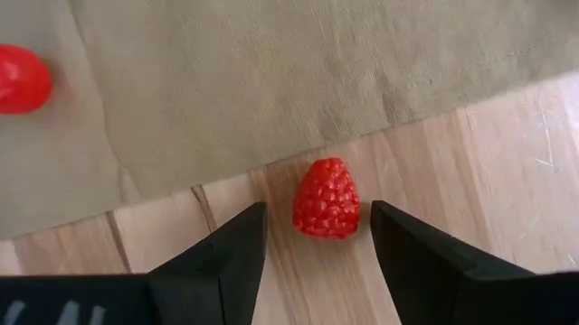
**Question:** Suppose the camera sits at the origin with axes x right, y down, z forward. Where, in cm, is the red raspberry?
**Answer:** (1.1, 1.2, 9.8)

